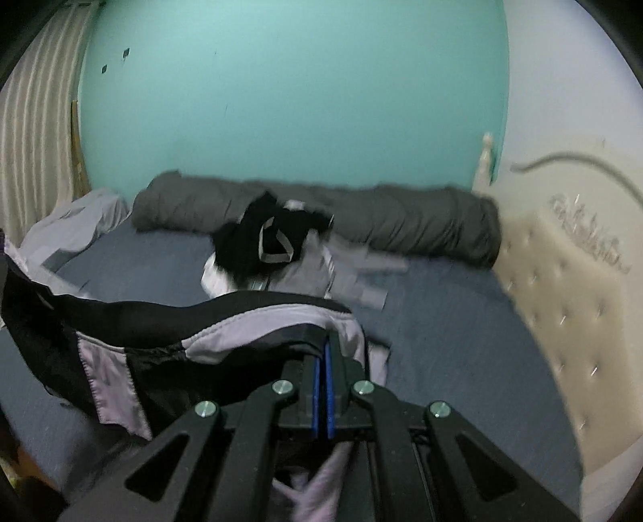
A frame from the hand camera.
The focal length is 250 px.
Question: What distance is point x=264, y=350 from the camera at?
(A) 10.2 centimetres (B) 15.5 centimetres
Answer: (A)

Question: From this vantage point, how far off is point x=181, y=235?
(A) 159.1 centimetres (B) 101.1 centimetres (C) 394.1 centimetres (D) 250.4 centimetres
Answer: (B)

Question: Checking: how far is point x=264, y=350 from point x=252, y=364, in centimeters?
Answer: 1.0 centimetres.

Question: Checking: how far is point x=170, y=147 from point x=463, y=260?
(A) 66.8 centimetres (B) 104.4 centimetres (C) 163.1 centimetres (D) 42.7 centimetres
Answer: (C)

Question: What's the z-distance of point x=170, y=147 from the camera?
(A) 62.5 centimetres (B) 110.9 centimetres (C) 35.3 centimetres
Answer: (B)

